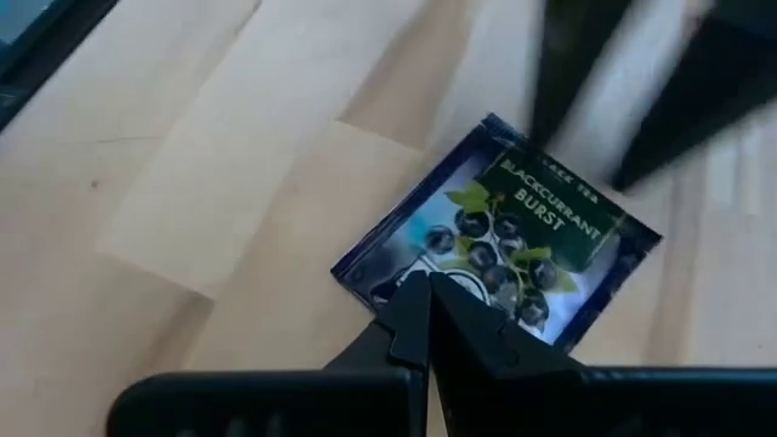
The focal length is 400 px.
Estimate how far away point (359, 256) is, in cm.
10.9
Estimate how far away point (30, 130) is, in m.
0.118
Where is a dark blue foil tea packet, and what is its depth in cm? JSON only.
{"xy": [503, 222], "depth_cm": 11.3}
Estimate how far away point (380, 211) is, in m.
0.115
